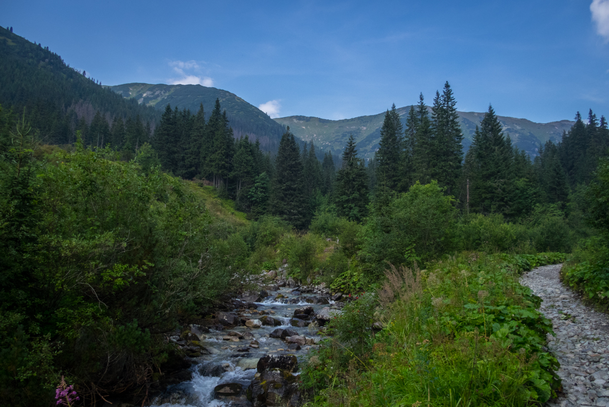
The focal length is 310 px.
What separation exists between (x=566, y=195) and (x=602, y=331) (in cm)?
6266

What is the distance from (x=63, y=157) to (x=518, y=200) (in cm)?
5219

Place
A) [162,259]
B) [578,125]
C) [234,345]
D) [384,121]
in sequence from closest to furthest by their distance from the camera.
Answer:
[162,259] → [234,345] → [384,121] → [578,125]

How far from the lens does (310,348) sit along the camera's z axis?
1033 centimetres

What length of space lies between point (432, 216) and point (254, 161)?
5197 cm

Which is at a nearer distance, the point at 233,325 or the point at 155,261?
the point at 155,261

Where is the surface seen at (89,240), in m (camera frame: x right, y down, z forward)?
(-4.42, 0.75, 6.44)

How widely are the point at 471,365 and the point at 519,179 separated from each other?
5730 cm

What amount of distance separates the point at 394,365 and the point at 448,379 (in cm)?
106

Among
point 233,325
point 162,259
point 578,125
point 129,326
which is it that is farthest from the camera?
point 578,125

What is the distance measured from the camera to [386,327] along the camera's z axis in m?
6.32

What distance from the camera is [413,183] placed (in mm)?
44219

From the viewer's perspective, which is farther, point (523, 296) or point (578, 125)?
point (578, 125)

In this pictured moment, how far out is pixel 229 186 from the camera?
198 feet

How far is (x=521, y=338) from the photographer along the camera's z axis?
13.1ft

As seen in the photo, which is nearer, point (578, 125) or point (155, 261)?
point (155, 261)

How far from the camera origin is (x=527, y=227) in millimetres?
35250

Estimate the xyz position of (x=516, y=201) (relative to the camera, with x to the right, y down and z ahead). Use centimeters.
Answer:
(2998, -22, 4441)

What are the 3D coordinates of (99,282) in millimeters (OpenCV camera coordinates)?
(-4313, 1662, 6598)

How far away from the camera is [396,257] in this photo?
15.6m

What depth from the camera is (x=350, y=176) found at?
47156mm

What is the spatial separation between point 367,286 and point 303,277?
1012cm

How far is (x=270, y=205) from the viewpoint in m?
54.0
